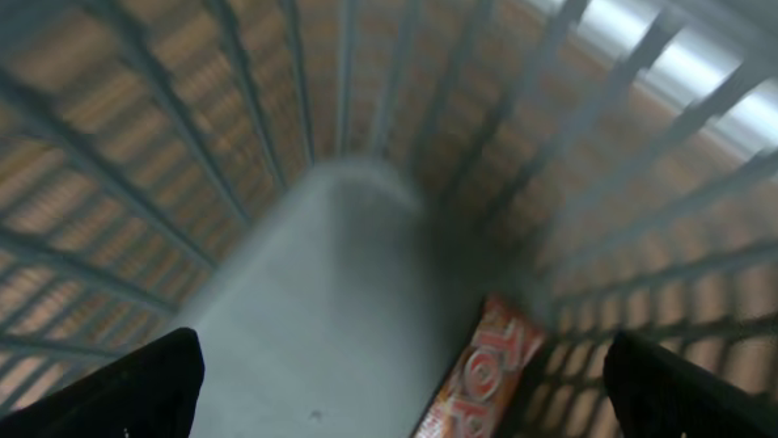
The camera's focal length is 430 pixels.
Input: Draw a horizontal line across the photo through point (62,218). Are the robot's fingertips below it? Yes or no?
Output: yes
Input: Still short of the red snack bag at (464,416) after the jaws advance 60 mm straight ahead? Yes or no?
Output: yes
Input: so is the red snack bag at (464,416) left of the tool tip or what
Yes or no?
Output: no
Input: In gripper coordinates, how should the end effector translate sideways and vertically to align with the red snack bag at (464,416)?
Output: right by 43 mm, down by 180 mm
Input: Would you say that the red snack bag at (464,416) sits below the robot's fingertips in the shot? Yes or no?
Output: yes
